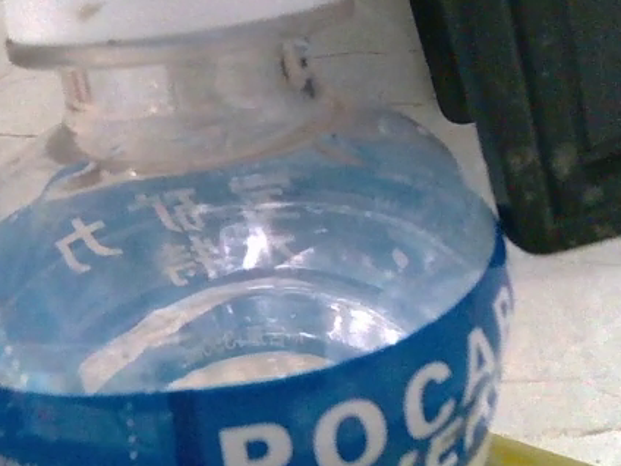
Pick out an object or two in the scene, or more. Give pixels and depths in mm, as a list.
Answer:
- blue-labelled bottle (221, 372): 50 mm

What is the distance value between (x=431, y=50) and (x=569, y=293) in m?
0.057

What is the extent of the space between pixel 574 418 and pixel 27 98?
0.129 m

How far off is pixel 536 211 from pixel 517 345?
70mm

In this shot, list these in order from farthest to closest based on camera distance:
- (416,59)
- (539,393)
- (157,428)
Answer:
(539,393) > (416,59) > (157,428)

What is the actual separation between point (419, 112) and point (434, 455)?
0.187ft

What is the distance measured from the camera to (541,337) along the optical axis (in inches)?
4.74

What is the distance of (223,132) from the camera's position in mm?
65

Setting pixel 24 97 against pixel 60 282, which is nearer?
pixel 60 282

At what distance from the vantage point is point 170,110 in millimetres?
65

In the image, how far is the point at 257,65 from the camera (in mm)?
66

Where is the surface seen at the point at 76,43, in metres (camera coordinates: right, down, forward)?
(-0.026, -0.021, 0.061)

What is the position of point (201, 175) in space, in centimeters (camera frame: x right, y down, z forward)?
(-1.2, -0.6, 6.2)

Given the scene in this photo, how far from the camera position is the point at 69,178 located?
6.3 cm

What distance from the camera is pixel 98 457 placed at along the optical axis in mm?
47

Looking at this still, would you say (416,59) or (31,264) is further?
(416,59)

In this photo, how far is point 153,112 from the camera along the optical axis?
6.5 cm

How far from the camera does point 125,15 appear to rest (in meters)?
0.059
